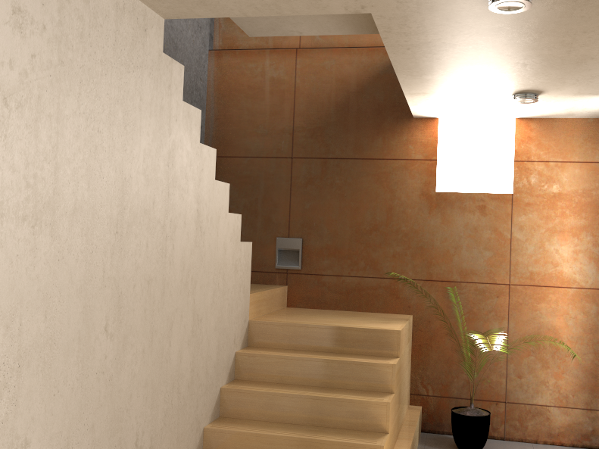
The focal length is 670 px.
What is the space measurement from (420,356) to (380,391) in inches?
49.6

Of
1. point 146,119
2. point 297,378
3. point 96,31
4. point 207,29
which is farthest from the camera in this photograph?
point 207,29

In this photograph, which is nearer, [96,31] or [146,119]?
[96,31]

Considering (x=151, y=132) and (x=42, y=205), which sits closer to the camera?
(x=42, y=205)

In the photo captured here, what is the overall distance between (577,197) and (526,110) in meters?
0.80

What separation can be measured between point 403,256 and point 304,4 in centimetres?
287

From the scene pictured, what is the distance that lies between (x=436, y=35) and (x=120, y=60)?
1.51 m

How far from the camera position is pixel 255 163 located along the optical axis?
5.74 m

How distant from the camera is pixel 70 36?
8.24 ft

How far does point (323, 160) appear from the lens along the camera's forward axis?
5596 mm

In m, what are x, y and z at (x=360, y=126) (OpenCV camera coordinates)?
(0.51, -0.81, 5.53)

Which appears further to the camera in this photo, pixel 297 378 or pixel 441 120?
pixel 441 120

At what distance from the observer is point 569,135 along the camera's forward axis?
16.8ft

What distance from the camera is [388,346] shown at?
14.5 ft

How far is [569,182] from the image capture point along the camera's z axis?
5.12m

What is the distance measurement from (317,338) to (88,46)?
8.47ft

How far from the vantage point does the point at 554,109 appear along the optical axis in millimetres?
4845

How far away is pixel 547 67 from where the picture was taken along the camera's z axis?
373 cm

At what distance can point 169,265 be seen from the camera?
3.40 m

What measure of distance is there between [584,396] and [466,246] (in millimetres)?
1441

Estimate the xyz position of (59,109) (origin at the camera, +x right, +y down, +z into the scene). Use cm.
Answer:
(-87, -42, 246)

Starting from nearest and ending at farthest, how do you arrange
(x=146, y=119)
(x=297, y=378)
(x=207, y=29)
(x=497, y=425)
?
1. (x=146, y=119)
2. (x=297, y=378)
3. (x=497, y=425)
4. (x=207, y=29)

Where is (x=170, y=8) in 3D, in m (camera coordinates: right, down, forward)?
(-0.59, -0.99, 3.09)
